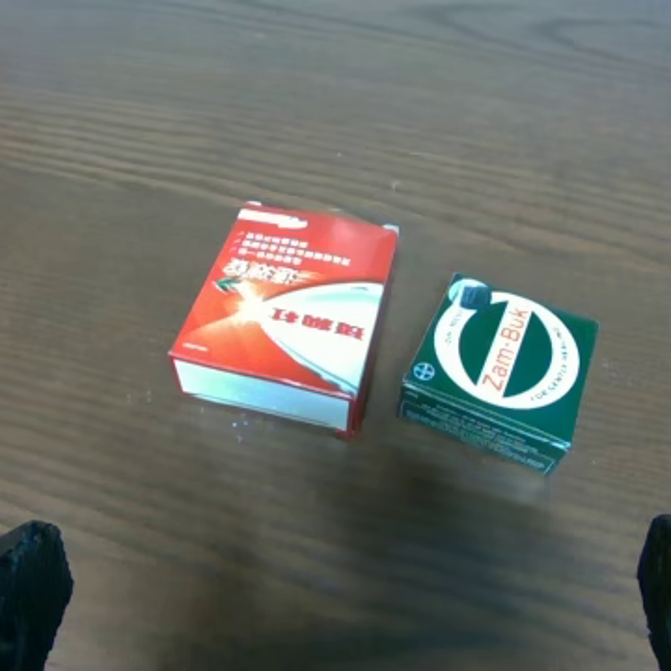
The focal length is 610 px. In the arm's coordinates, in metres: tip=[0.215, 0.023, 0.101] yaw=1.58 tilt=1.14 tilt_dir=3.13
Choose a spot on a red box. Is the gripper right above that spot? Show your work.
Red box: at (271, 356)
Where the gripper would land: below the image
Error right in the image ≈ -0.020 m
Error up in the image ≈ 0.099 m
Image right, in the arm's axes = (cos(yaw), sin(yaw)) = (cos(1.58), sin(1.58)) = (-0.009, 1.000)
Image up, in the arm's axes = (-sin(yaw), cos(yaw)) = (-1.000, -0.009)
Move = error right × image right + error up × image up = -0.020 × (-0.009, 1.000) + 0.099 × (-1.000, -0.009) = (-0.099, -0.021) m
Target = tip + move = (0.215, 0.023) + (-0.099, -0.021) = (0.116, 0.002) m
Distance to move = √((-0.099)² + (-0.021)²) = 0.101 m
Lined up (within 0.02 m)? 0.101 ≥ 0.02, so no
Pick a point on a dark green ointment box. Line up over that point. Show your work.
Dark green ointment box: at (498, 369)
Where the gripper would land: below the image
Error right in the image ≈ 0.064 m
Error up in the image ≈ 0.098 m
Image right, in the arm's axes = (cos(yaw), sin(yaw)) = (cos(1.58), sin(1.58)) = (-0.009, 1.000)
Image up, in the arm's axes = (-sin(yaw), cos(yaw)) = (-1.000, -0.009)
Move = error right × image right + error up × image up = 0.064 × (-0.009, 1.000) + 0.098 × (-1.000, -0.009) = (-0.099, 0.063) m
Target = tip + move = (0.215, 0.023) + (-0.099, 0.063) = (0.116, 0.086) m
Distance to move = √((-0.099)² + 0.063²) = 0.117 m
Already lined up (within 0.02 m)? 0.117 ≥ 0.02, so no
